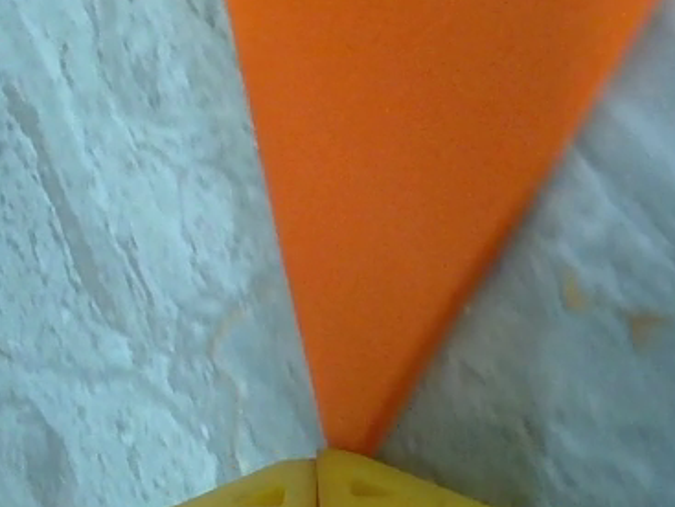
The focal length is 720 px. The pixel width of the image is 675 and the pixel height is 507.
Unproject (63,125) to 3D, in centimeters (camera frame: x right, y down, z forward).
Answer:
(-4.4, -2.1, 11.3)

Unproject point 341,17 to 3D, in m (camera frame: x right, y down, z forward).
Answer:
(0.000, -0.028, 0.083)

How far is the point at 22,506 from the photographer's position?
5.38 inches

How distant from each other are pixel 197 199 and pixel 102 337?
32mm

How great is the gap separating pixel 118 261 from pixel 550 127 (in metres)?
0.069

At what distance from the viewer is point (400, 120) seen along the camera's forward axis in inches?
3.22

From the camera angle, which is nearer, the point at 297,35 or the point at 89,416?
the point at 297,35

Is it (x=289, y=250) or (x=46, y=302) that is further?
(x=46, y=302)

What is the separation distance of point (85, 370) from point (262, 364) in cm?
3.8

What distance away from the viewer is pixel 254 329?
100 mm

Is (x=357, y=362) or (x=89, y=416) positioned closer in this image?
(x=357, y=362)

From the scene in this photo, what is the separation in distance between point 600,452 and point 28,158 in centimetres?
9.8

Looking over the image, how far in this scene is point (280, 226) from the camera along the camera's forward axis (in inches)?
3.65

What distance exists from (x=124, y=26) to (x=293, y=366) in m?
0.055

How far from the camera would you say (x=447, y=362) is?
0.086 meters

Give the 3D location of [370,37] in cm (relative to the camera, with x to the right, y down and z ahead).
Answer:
(0.4, -2.5, 8.2)

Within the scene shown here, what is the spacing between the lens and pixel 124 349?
11.4cm

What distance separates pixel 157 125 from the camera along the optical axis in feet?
0.338

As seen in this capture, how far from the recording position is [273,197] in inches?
3.65

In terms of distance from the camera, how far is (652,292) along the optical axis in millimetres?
73

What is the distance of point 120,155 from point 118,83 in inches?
0.42
